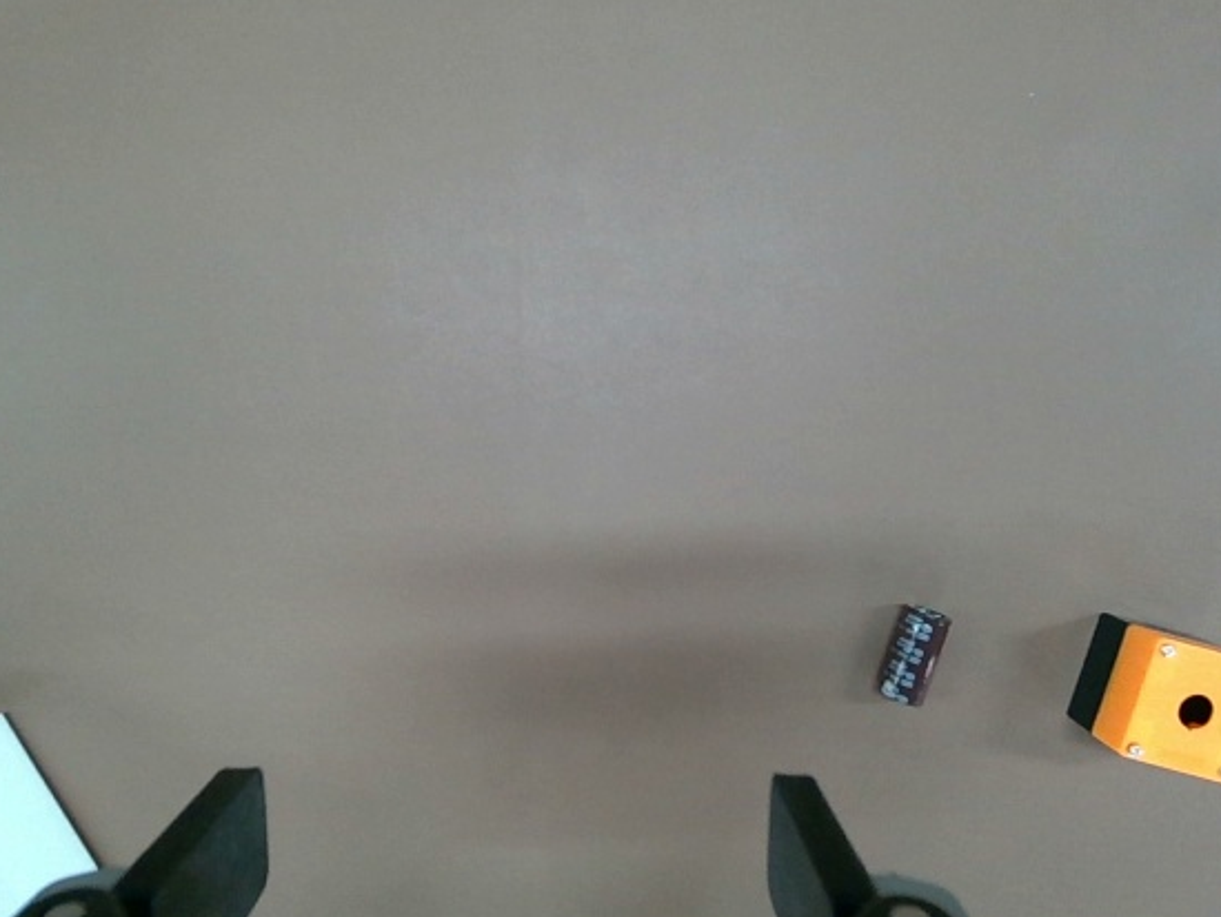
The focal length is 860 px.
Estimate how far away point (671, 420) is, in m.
0.571
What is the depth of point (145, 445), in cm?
58.7
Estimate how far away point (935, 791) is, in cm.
59.2
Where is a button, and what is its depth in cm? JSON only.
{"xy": [1159, 698], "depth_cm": 51.6}
